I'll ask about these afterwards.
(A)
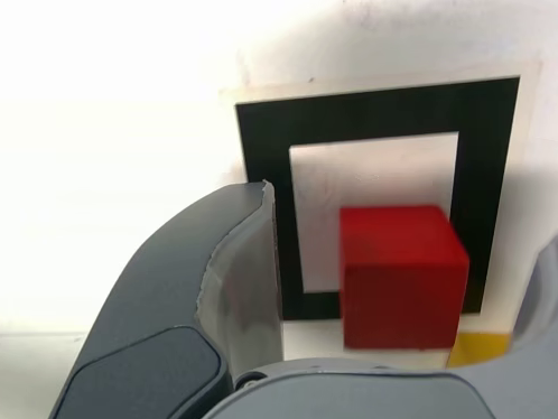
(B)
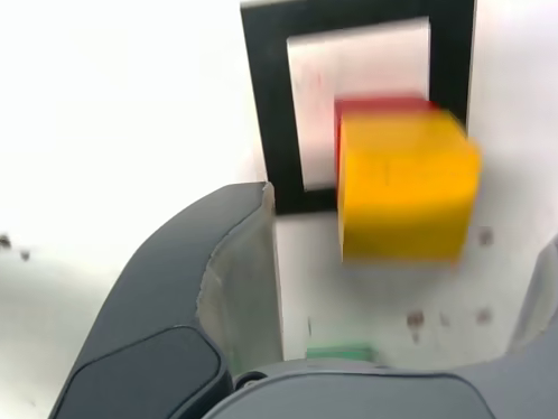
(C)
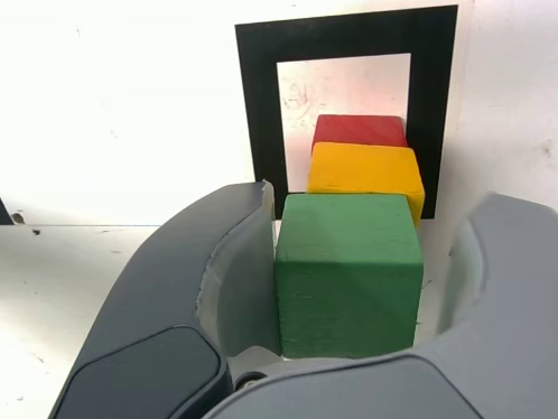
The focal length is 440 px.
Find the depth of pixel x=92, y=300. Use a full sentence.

The estimated depth of pixel x=92, y=300 from the camera is 313 mm.

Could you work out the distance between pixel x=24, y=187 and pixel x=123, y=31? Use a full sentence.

Pixel x=24, y=187 and pixel x=123, y=31 are 125 mm apart.

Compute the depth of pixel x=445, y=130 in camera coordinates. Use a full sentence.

The camera is separated from pixel x=445, y=130 by 215 mm.

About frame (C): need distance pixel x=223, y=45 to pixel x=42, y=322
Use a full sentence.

From pixel x=223, y=45 to pixel x=42, y=322 it is 263 mm.

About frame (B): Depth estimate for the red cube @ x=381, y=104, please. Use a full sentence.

From the lens, the red cube @ x=381, y=104 is about 196 mm away.

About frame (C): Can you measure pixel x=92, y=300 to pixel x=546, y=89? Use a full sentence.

Measured in 3D, the distance from pixel x=92, y=300 to pixel x=546, y=89 is 305 mm.

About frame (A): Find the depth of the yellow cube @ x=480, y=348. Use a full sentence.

The camera depth at the yellow cube @ x=480, y=348 is 204 mm.

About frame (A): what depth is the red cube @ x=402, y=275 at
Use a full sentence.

The distance from the camera to the red cube @ x=402, y=275 is 144 mm.

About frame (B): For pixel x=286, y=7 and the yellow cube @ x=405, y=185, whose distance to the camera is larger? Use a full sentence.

Ranking pixel x=286, y=7 and the yellow cube @ x=405, y=185 by depth, the farther comes out as pixel x=286, y=7.

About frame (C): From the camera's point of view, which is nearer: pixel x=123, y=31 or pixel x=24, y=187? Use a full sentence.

Pixel x=123, y=31 and pixel x=24, y=187 differ in depth, and the closer of them is pixel x=123, y=31.

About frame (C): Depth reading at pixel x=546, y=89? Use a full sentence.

The distance from the camera to pixel x=546, y=89 is 200 mm.

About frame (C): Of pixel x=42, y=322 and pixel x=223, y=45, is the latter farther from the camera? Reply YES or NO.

NO

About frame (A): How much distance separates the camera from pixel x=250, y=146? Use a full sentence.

The camera sees pixel x=250, y=146 at a depth of 166 mm.

